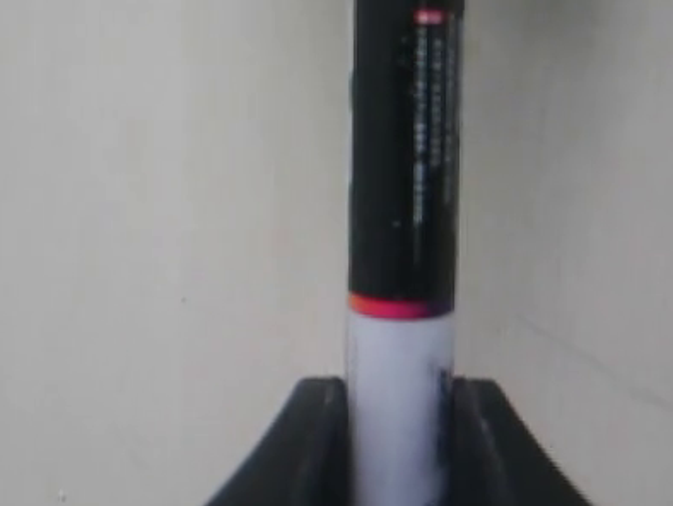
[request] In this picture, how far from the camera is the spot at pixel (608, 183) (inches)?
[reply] 5.3 inches
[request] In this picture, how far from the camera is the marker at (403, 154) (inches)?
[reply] 3.8 inches
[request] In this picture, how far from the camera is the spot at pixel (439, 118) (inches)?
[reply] 3.9 inches
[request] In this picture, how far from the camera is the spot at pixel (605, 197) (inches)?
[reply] 5.4 inches
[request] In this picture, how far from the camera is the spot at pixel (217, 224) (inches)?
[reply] 6.9 inches
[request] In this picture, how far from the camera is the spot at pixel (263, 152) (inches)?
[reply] 6.6 inches
